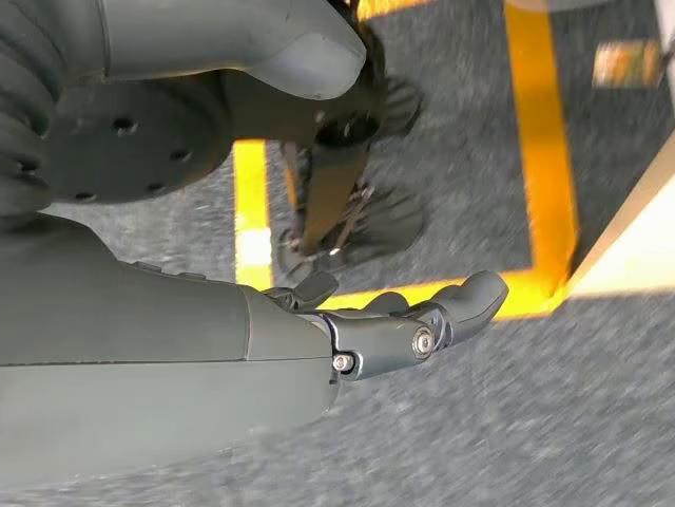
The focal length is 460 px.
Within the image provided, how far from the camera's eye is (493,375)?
0.57 meters

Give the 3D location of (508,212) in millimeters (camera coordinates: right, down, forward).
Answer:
(225, -53, 576)

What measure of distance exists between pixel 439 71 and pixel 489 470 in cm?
53.2

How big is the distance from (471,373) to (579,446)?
6.03 inches

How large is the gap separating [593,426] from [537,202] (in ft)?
0.94

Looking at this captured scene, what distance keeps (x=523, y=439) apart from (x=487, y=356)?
4.35 inches

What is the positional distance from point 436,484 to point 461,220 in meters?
0.35

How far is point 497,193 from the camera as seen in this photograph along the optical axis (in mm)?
583

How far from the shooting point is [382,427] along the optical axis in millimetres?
616

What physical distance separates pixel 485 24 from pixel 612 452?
573mm

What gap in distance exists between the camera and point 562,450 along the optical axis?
1.738 feet

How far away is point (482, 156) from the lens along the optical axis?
59.2 cm

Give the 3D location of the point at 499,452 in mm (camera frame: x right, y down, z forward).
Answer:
(204, 251, 550)

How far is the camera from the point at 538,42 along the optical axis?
580 mm

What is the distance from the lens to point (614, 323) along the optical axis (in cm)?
52.4

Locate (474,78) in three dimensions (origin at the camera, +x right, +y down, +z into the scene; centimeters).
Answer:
(18.6, -23.7, 60.2)

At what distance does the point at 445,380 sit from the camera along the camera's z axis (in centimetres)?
58.9

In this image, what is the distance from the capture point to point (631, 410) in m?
0.51
